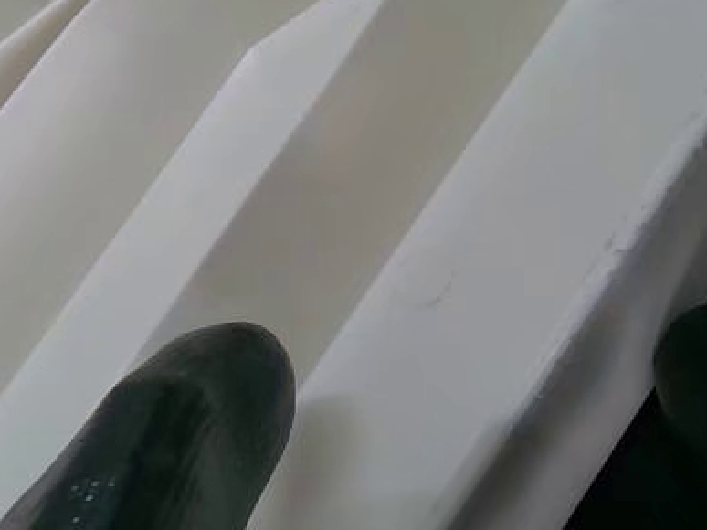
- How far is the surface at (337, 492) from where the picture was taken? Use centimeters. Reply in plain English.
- I'd estimate 10.2cm.
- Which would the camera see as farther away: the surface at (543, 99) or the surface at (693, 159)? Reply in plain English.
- The surface at (543, 99) is further.
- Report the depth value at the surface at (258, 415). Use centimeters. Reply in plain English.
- I'd say 9.3cm.
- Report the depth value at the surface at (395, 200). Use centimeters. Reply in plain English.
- I'd say 12.6cm.
